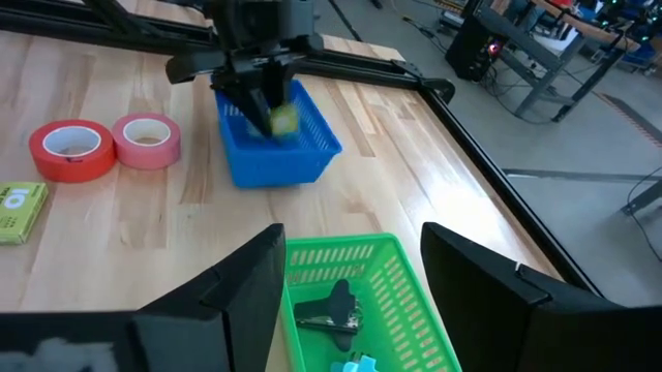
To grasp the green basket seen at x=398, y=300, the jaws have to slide right.
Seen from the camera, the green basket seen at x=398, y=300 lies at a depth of 0.284 m.
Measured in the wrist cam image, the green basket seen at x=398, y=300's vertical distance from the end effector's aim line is 0.136 m down.
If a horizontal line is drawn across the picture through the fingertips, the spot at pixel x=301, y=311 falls below it.
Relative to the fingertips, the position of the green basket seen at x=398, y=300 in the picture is lower.
